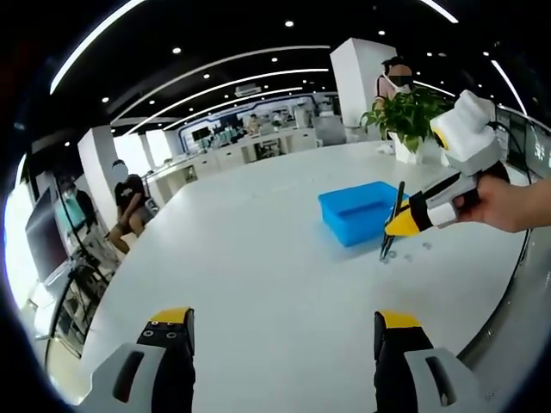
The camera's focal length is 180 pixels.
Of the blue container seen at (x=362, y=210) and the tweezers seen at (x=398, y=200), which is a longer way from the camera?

The blue container

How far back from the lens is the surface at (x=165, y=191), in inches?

About 97.1 in

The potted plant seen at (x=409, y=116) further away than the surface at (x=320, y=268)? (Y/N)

Y

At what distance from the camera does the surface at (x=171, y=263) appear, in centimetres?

About 35.6 cm

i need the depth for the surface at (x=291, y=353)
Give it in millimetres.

About 171 mm

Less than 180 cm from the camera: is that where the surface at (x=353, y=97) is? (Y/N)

N

